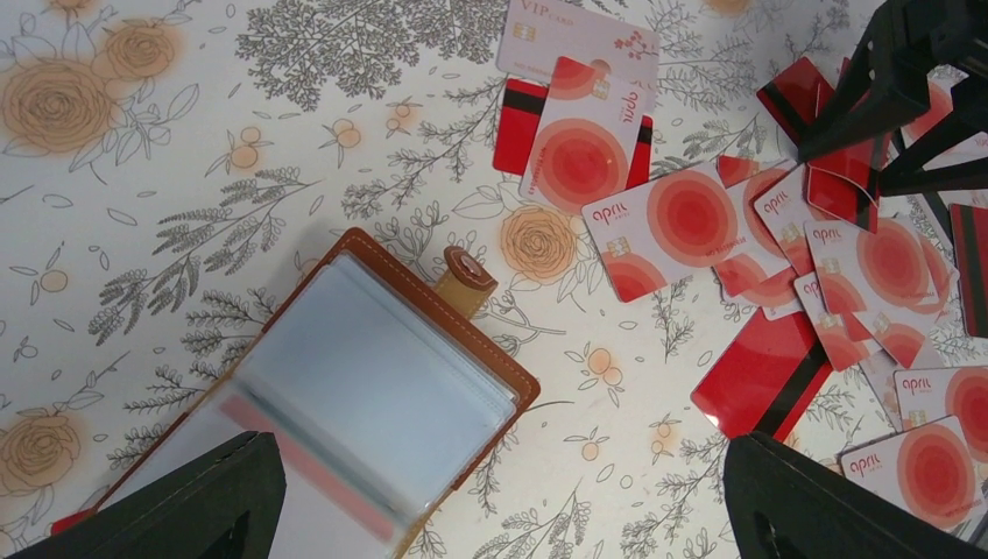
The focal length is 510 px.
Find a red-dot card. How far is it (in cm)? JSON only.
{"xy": [581, 156], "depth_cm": 26.5}
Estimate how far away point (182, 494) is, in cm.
6.9
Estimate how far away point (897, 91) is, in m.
0.218
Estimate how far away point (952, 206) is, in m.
0.319
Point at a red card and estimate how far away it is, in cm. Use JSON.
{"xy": [756, 390], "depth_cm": 26.1}
